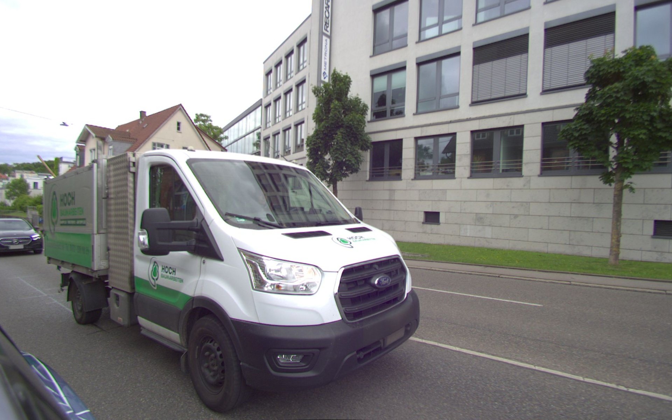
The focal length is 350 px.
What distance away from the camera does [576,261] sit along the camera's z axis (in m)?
11.2

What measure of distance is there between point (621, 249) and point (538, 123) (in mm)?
5183

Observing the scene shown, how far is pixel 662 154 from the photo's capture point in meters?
9.47

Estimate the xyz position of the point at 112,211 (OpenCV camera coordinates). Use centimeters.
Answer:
(-210, 3, 336)

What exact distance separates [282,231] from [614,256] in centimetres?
1320

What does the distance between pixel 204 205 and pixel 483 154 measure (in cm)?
1917

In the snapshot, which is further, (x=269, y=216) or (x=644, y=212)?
(x=644, y=212)

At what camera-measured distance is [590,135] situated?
404 inches

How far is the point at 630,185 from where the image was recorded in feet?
32.8

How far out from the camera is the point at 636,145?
31.8 feet

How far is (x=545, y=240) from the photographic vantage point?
1328 cm

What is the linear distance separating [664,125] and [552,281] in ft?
19.0

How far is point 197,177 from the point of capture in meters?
4.25

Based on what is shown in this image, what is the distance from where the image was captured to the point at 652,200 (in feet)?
37.2

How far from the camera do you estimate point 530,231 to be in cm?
1361

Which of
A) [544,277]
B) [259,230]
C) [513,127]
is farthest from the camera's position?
[513,127]

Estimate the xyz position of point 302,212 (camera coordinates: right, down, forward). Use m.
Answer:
(-0.40, 0.05, 4.95)

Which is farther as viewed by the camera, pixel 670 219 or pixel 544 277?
pixel 670 219

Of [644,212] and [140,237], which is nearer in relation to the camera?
[140,237]

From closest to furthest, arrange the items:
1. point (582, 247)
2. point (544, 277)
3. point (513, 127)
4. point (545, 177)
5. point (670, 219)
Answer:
point (544, 277), point (670, 219), point (582, 247), point (545, 177), point (513, 127)

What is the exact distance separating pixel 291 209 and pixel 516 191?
40.0 feet

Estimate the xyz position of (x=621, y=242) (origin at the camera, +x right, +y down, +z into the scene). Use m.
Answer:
(9.83, 1.10, 11.79)

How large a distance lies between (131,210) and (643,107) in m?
11.8
